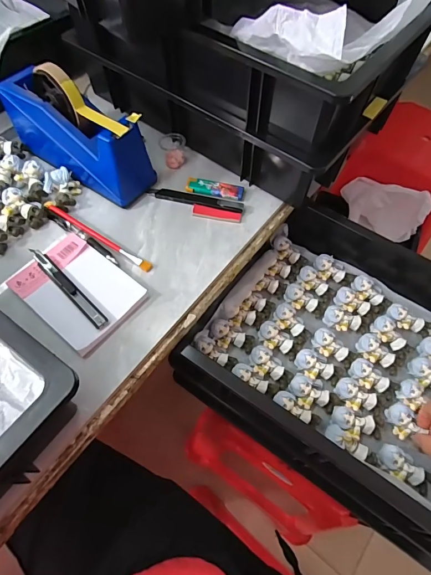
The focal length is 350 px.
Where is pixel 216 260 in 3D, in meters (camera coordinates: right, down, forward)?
(0.001, -0.033, 0.427)

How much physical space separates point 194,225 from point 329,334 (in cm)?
24.1

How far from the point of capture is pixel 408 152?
1.023 m

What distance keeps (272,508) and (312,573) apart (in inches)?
7.59

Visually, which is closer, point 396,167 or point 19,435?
point 19,435

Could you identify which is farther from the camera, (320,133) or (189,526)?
(189,526)

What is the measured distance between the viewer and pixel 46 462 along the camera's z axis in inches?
12.55

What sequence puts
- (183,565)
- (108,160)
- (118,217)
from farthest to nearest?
1. (118,217)
2. (108,160)
3. (183,565)

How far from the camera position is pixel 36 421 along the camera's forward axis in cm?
24.7

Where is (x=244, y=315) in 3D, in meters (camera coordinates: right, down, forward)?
(0.041, 0.040, 0.507)

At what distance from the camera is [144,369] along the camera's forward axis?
36.9 centimetres

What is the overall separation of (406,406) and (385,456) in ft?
0.234

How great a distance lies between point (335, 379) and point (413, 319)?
0.496 feet

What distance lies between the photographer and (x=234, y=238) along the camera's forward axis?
0.443m

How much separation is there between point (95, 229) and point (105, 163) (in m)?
0.082

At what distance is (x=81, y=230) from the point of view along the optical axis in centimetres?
43.4

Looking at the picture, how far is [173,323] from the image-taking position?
0.383 m

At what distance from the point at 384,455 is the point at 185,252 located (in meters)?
0.343

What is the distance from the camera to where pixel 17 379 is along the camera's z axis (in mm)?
346

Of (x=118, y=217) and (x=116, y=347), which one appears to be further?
(x=118, y=217)

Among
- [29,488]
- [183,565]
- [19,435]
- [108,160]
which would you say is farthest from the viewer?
[108,160]

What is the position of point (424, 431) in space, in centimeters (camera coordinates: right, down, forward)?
(26.1, 17.9, 43.9)

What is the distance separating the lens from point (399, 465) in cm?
41.7
